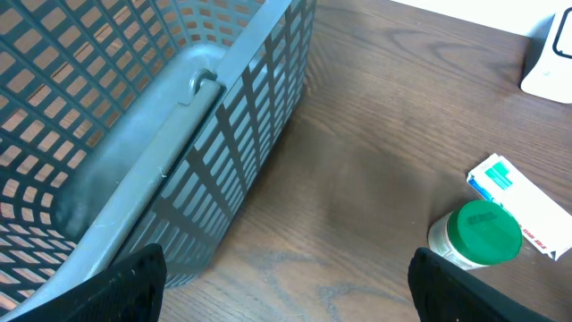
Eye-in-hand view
how far do the fingers have to go forward to get to the green-lidded jar seen at x=475, y=236
Give it in m. A rough figure will do.

About 0.16 m.

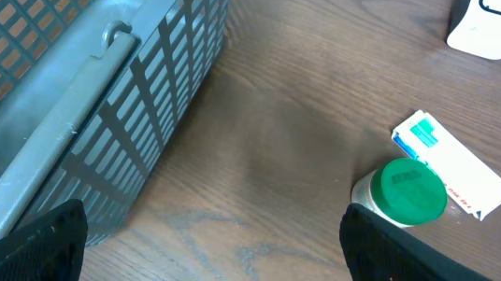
how far do the fingers have to go forward to get to the green-lidded jar seen at x=400, y=190
Give it in m. A rough figure will do.

About 0.17 m.

